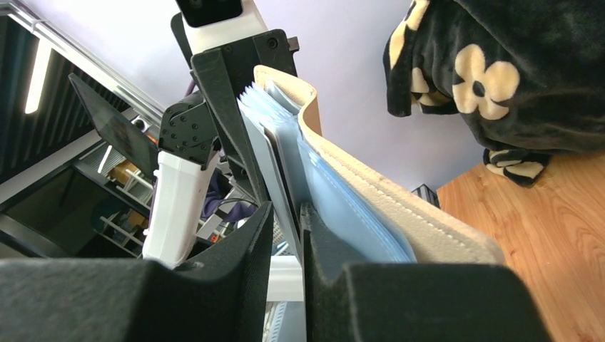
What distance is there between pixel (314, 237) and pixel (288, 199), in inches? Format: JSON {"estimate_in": 1.8}
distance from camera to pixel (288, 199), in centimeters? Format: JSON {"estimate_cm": 14.0}
